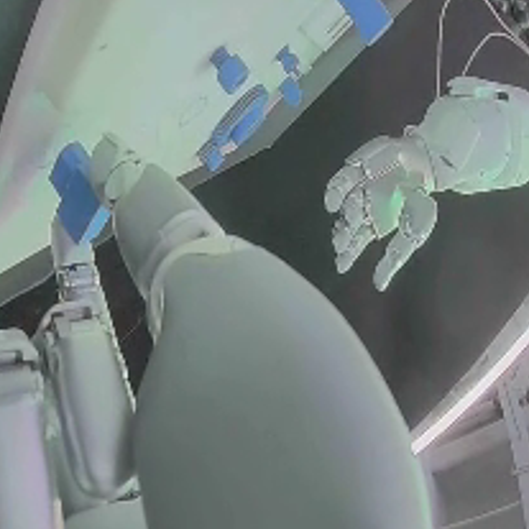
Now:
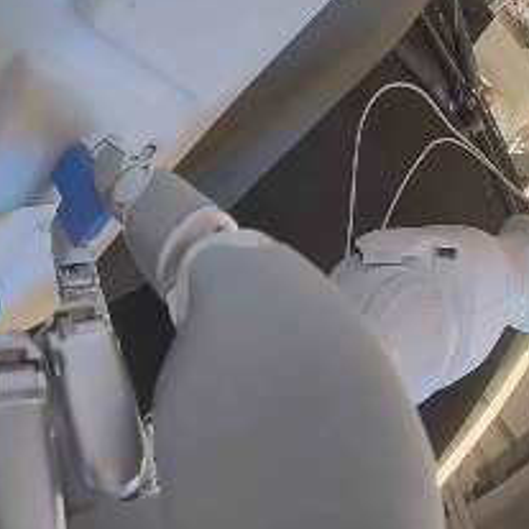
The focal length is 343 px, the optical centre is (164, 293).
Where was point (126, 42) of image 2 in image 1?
out of view
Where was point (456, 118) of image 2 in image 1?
[508, 17]
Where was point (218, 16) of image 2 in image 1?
out of view
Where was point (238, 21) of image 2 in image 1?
out of view
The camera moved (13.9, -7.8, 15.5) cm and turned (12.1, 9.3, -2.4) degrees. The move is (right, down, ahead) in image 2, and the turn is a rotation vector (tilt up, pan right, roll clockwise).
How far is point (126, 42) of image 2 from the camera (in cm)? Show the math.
Match in image 1: out of view, so can't triangulate
Estimated depth ≈ 9.7 cm
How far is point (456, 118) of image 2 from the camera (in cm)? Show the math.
Match in image 1: (508, 17)
Lens distortion: too large to triangulate
Estimated depth ≈ 47.5 cm
